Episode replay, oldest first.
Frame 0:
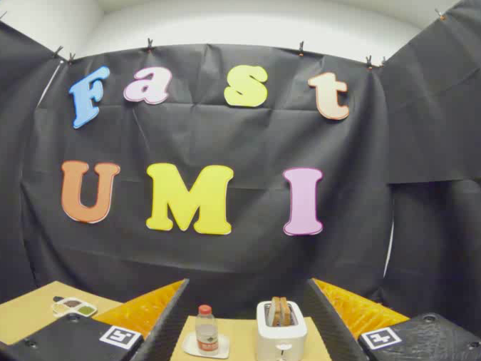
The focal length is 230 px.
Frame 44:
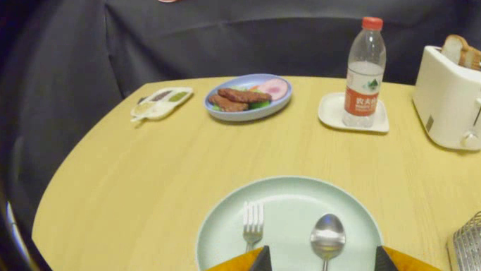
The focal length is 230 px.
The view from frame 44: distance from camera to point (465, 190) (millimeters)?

206

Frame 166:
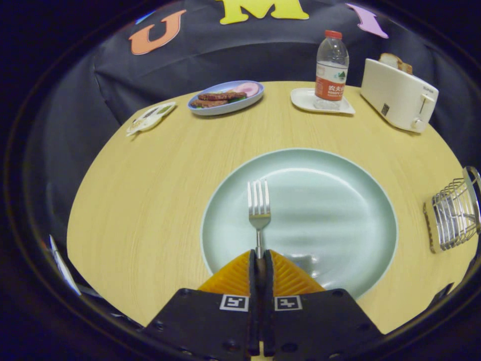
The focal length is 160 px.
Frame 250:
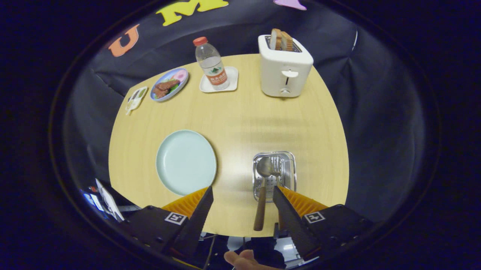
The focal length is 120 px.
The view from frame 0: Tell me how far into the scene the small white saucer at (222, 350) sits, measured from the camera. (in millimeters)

499

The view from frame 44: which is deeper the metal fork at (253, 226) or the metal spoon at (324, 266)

metal fork

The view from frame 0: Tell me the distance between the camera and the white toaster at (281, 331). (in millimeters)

426

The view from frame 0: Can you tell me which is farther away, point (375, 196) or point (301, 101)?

point (301, 101)

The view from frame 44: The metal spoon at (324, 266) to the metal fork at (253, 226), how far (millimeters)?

104

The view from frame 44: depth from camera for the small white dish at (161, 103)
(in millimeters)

643

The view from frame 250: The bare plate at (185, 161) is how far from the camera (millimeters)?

320

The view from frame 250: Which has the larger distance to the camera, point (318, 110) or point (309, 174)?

point (318, 110)

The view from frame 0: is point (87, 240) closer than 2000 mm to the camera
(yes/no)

Yes

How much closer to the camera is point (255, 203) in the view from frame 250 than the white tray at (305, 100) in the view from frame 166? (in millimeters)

63

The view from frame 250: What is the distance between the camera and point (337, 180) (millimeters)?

259

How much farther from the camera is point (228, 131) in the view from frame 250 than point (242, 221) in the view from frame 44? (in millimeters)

68

